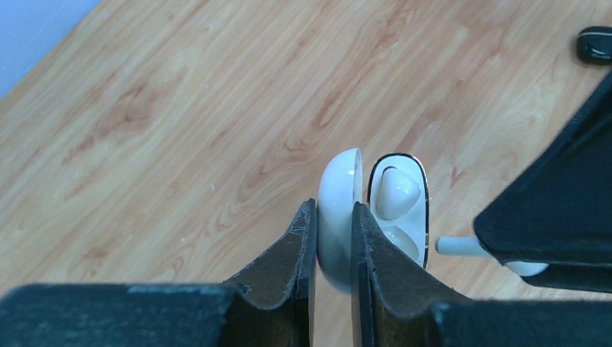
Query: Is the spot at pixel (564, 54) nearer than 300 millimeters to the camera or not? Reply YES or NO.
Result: NO
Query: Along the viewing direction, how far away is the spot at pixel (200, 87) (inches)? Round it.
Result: Roughly 19 inches.
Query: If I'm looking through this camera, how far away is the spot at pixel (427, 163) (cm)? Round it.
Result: Somewhere near 43 centimeters.
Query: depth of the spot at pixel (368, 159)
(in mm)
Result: Close to 442 millimeters.
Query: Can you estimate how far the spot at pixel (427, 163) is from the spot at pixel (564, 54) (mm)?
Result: Roughly 210 millimeters.
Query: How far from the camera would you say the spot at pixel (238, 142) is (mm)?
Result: Roughly 469 millimeters.
